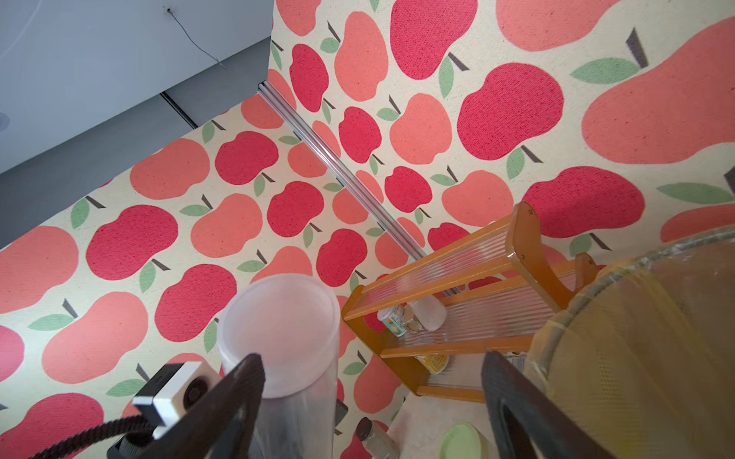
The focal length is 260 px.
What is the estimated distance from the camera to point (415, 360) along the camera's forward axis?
2.332 feet

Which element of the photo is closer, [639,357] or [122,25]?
[639,357]

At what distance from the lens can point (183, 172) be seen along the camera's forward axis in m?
0.72

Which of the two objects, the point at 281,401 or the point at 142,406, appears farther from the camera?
the point at 142,406

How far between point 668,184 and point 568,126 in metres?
0.15

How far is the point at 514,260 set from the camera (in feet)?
0.97

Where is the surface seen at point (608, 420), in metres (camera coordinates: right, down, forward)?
(0.192, 0.149, 0.206)

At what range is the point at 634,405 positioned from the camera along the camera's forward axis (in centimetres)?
21.5

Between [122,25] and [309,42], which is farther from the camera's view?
[122,25]

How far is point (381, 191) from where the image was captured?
2.782 feet

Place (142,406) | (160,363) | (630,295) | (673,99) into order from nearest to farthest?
(142,406), (630,295), (673,99), (160,363)

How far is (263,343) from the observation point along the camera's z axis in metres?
0.11

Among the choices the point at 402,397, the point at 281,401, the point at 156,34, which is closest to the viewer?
the point at 281,401

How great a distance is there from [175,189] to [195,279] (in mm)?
239

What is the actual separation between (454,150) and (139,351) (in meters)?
0.85

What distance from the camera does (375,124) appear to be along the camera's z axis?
68.3cm

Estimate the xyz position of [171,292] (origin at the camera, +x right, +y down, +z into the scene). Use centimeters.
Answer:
(-50.2, 16.7, 65.1)

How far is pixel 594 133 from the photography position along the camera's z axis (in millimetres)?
391

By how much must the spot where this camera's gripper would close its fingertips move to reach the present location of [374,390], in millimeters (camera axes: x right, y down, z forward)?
(17, 429, 685)

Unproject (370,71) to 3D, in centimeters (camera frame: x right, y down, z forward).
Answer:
(0.3, -32.2, 59.0)

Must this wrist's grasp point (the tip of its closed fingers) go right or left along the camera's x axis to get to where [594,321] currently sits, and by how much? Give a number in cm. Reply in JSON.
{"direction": "right", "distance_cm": 19.6}

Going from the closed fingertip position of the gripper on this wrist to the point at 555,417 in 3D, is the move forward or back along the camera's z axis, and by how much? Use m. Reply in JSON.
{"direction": "back", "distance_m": 0.028}

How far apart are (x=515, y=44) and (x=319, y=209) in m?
0.64

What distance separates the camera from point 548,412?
0.07 metres

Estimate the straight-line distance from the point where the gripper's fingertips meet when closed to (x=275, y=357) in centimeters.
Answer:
4.2

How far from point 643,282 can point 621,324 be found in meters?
0.04

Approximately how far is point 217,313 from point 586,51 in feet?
2.90
